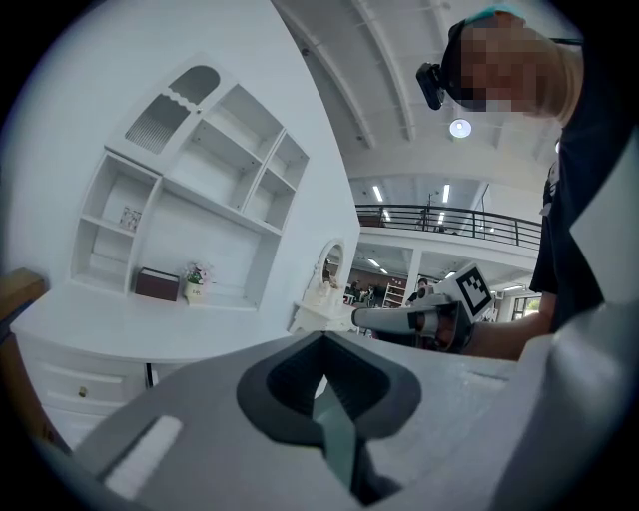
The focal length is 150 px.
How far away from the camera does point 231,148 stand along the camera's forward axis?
624mm

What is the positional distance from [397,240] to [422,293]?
13.475ft

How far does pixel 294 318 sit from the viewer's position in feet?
4.88

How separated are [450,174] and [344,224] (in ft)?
15.61

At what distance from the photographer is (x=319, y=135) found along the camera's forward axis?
1396 millimetres

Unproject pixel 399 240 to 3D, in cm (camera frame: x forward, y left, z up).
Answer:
(377.5, -215.0, 41.6)

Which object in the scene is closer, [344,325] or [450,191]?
[344,325]

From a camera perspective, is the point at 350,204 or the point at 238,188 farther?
the point at 350,204

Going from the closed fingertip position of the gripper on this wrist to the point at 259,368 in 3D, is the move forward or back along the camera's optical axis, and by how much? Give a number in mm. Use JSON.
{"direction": "back", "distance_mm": 52}

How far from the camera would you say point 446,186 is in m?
4.40

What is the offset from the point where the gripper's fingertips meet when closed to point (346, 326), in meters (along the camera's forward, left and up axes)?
(1.305, -0.261, -0.666)

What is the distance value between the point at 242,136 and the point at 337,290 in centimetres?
146.1

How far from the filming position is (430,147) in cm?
396.8

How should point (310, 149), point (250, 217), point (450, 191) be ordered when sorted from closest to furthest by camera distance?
point (250, 217) < point (310, 149) < point (450, 191)

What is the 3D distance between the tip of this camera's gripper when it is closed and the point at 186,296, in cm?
86.4

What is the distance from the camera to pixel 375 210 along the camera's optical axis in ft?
16.53

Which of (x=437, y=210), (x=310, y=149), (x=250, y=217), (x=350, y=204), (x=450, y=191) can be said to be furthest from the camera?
(x=450, y=191)

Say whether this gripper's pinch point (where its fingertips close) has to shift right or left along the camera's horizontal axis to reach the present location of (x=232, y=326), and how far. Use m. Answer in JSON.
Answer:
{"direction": "left", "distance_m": 0.396}

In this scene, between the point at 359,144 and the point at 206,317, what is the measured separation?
21.679 ft

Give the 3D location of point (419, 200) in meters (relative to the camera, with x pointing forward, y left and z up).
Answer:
(5.273, -4.051, 2.254)

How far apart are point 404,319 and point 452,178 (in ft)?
20.76

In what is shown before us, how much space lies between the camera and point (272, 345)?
0.08m

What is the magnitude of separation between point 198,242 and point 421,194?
6.84 m

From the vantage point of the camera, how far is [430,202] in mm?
5017

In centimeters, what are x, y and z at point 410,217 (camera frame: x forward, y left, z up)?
(414.6, -278.4, 118.0)

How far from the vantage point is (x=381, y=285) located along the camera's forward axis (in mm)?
6397

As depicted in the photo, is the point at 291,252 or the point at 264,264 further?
the point at 291,252
